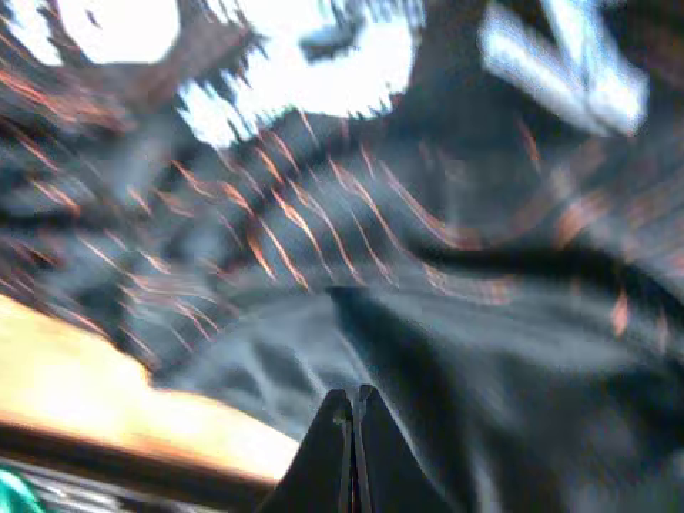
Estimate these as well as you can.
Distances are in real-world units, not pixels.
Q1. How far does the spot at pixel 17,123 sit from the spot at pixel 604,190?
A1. 18.6 centimeters

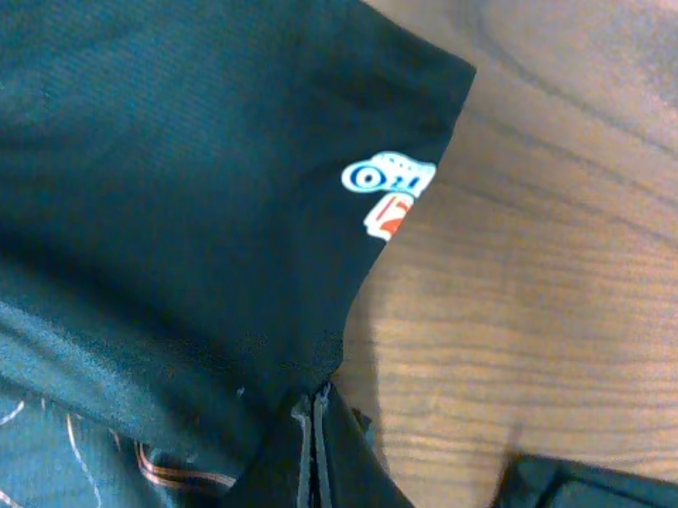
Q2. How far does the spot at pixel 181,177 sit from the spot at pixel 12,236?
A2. 5.8 centimeters

